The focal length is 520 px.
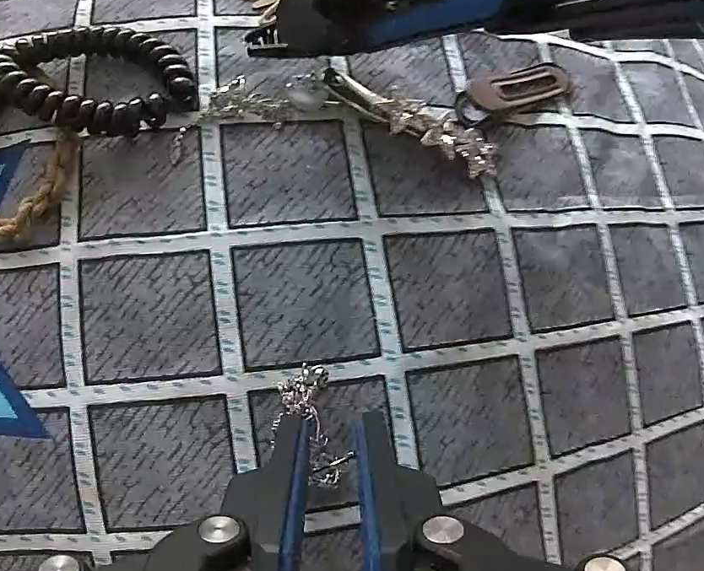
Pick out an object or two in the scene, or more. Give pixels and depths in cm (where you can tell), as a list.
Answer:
- braided tan band (34, 208)
- brown oval clip (523, 90): 17.4 cm
- grey checked cloth (295, 293): 14.1 cm
- thin silver chain (308, 394)
- silver sparkly clip (414, 120): 15.7 cm
- black spiral hair tie (93, 82)

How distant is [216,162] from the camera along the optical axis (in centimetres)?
14.4

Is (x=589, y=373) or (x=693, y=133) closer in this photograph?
(x=589, y=373)

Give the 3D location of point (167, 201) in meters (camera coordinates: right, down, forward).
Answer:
(-0.051, -0.024, 0.138)

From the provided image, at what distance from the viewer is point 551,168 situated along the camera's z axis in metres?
0.171

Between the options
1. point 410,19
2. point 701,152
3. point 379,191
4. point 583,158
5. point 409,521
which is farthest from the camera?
point 701,152

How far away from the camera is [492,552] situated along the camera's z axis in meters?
0.074

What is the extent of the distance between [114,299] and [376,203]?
7.9cm

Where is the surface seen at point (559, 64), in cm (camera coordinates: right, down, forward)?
(8.4, -8.9, 18.5)

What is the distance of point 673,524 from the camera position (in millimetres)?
153

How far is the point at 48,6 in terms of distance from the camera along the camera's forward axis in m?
0.143

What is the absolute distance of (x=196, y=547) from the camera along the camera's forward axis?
0.241ft

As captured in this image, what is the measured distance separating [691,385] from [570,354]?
6.4 cm

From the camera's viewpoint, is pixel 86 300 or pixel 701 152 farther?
pixel 701 152

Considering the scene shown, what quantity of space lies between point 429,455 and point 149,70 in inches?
5.61

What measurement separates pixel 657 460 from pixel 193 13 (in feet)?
0.738

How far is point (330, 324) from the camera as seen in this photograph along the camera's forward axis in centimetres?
14.1

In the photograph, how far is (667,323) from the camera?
0.170m
